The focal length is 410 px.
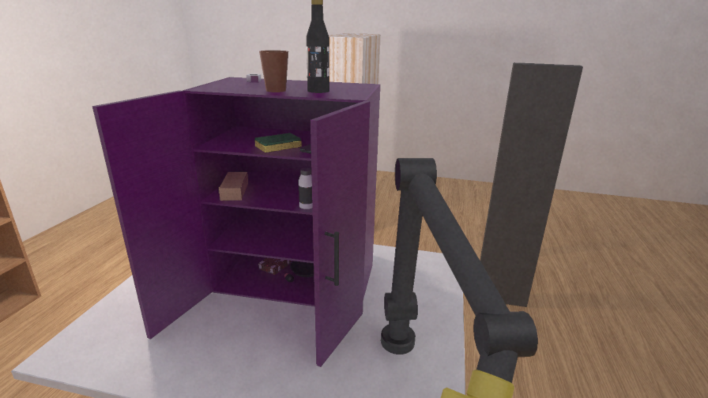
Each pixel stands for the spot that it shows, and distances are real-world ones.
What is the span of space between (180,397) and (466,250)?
0.762 m

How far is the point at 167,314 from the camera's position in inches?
46.93

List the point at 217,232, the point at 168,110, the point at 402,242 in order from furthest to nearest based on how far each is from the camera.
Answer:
the point at 217,232 → the point at 168,110 → the point at 402,242

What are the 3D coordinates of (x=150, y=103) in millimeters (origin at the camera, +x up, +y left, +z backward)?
(233, 498, -1010)

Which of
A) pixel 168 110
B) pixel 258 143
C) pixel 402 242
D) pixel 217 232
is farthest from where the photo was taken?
pixel 217 232

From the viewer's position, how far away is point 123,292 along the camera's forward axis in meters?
1.348

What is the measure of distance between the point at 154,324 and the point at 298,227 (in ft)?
1.717

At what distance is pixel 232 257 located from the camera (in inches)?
57.99

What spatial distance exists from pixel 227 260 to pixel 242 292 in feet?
0.478

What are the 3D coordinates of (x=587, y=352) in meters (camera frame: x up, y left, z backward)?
(-0.845, -1.284, -2.269)

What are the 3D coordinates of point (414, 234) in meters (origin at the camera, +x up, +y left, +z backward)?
(-0.084, -0.142, -0.966)

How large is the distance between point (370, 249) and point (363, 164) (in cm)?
45.7

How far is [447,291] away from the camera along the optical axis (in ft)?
4.546

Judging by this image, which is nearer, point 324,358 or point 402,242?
point 402,242

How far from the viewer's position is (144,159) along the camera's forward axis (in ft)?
3.367

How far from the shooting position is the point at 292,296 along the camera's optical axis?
1336 mm

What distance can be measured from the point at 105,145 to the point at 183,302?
53.7 cm

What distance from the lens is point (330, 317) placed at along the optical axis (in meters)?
1.063

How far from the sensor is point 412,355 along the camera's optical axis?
1.121 metres

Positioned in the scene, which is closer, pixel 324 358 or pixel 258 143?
pixel 324 358

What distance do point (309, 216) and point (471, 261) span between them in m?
0.835

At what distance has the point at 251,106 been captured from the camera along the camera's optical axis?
136.4cm
